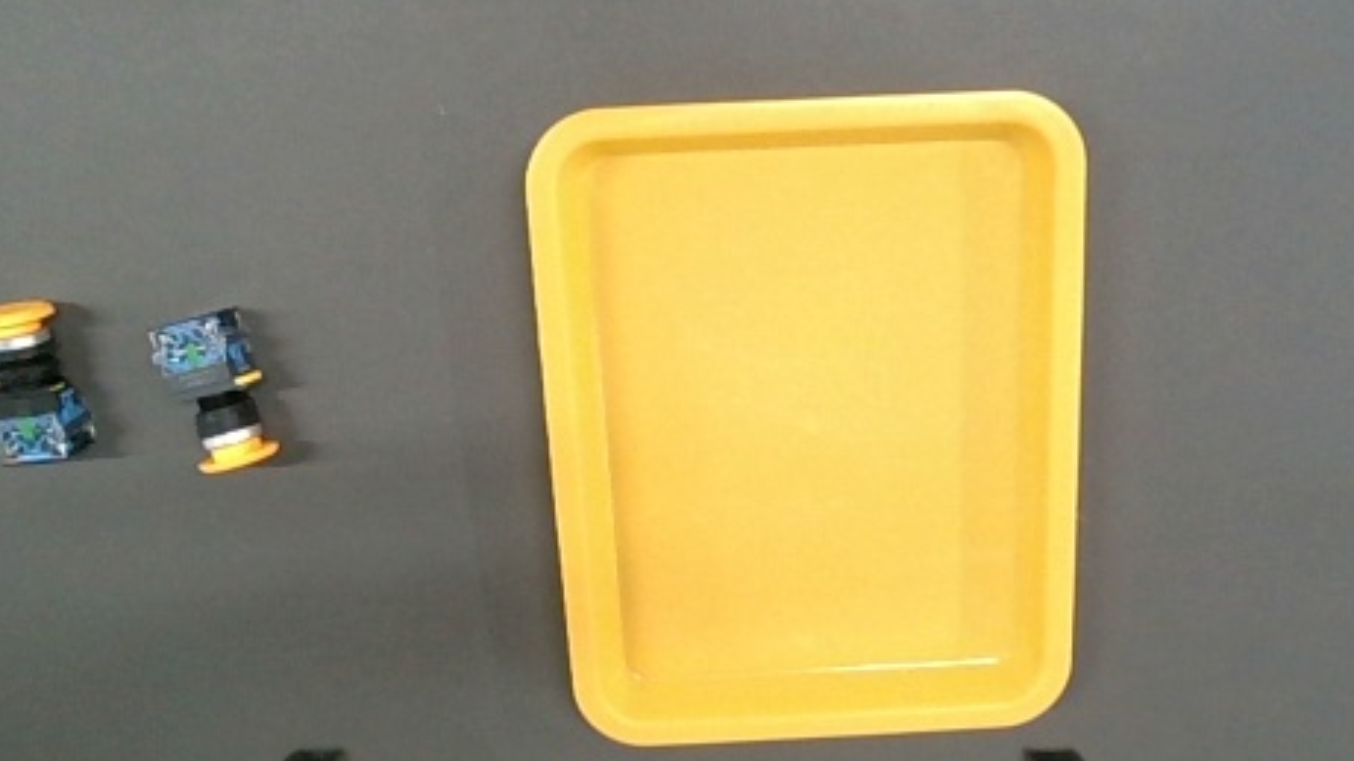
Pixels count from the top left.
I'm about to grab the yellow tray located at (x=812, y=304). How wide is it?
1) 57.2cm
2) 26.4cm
2) 26.4cm
